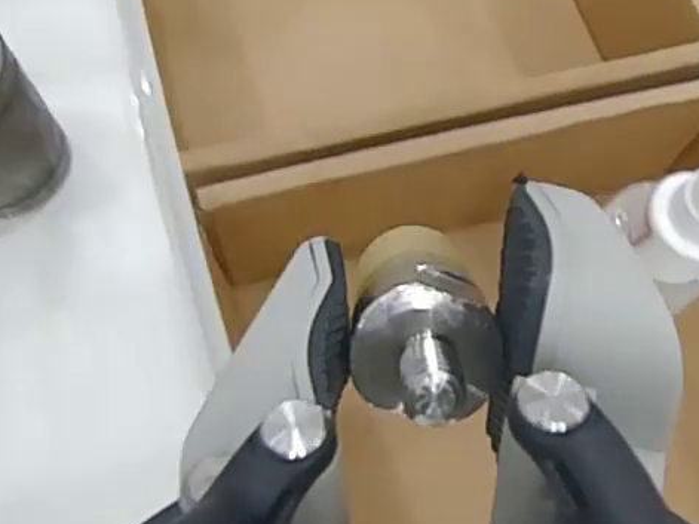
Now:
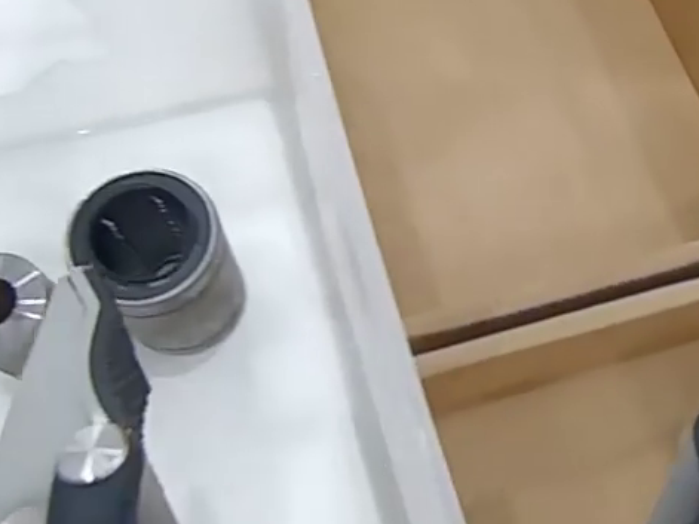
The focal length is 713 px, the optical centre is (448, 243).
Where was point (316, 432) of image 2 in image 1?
[140, 296]
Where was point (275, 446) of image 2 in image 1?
[94, 309]
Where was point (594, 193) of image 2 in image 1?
[447, 66]
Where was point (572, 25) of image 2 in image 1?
out of view
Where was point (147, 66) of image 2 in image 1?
out of view
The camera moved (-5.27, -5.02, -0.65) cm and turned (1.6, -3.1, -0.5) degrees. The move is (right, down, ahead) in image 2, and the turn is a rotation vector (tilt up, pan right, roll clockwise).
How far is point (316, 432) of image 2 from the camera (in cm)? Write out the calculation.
Same point in image 1: (140, 296)
Lens distortion: small
Without the rotation = (140, 296) rotated by (-1.6, 3.1, 0.5) degrees = (184, 312)
Disparity in x = 184 - 316 = -132 px
Pixels from centre = 184 - 448 = -264 px
Depth = (focal length * move right - pixels from centre * move ahead) / disparity = (713 * (-5.27) - (-264) * (-0.65)) / (-132) = (-3757.51 - 171.6) / (-132) = -3929.11 / (-132) = 29.8 cm
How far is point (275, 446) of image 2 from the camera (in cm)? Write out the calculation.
Same point in image 1: (94, 309)
Lens distortion: small
Without the rotation = (94, 309) rotated by (-1.6, 3.1, 0.5) degrees = (139, 324)
Disparity in x = 139 - 275 = -136 px
Pixels from centre = 139 - 448 = -309 px
Depth = (focal length * move right - pixels from centre * move ahead) / disparity = (713 * (-5.27) - (-309) * (-0.65)) / (-136) = (-3757.51 - 200.85) / (-136) = -3958.36 / (-136) = 29.1 cm
